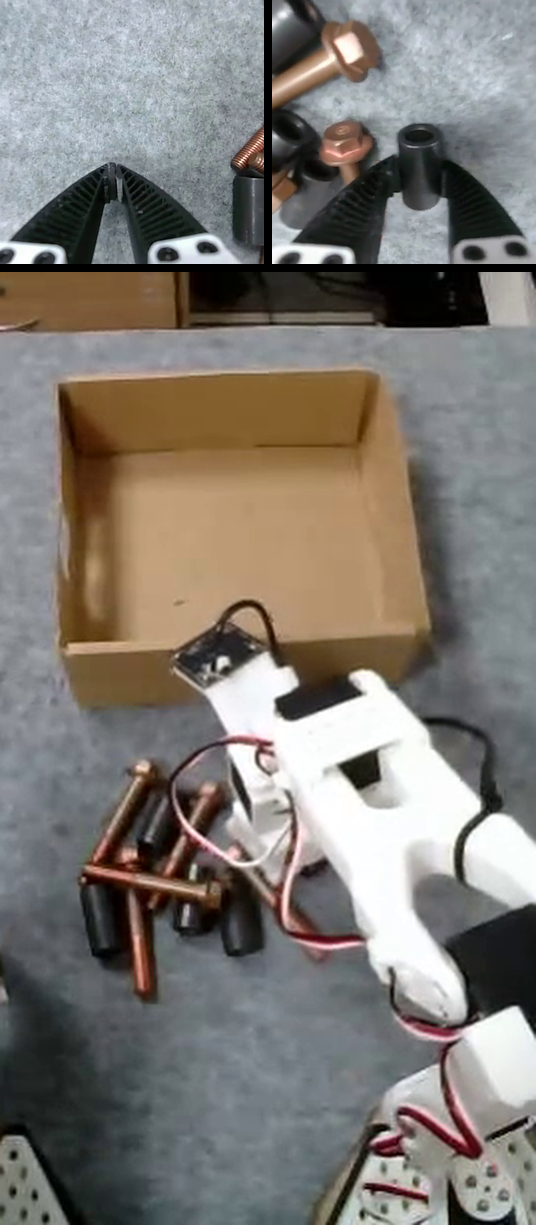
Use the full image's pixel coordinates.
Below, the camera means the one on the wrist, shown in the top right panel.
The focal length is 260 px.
Tell me the distance between the camera and the short black cylindrical metal sleeve at <420, 153>. (Unit: cm) Answer: 10.4
Tell me the distance between the camera and pixel <389, 138>. (Unit: cm) Answer: 12.1
What is the depth value of pixel <499, 175> in cm? Answer: 12.5
From this vantage point, how far off is pixel <448, 114> in cm? Answer: 11.2
What's the distance to pixel <406, 61> from the camera position in cm? Answer: 10.2
Pixel <312, 41> is it farther from camera than pixel <316, 140>? Reply YES or NO. Answer: NO
Determine whether pixel <439, 142> is positioned at a distance of less than 5.3 centimeters from the camera. Reply YES or NO. Answer: NO
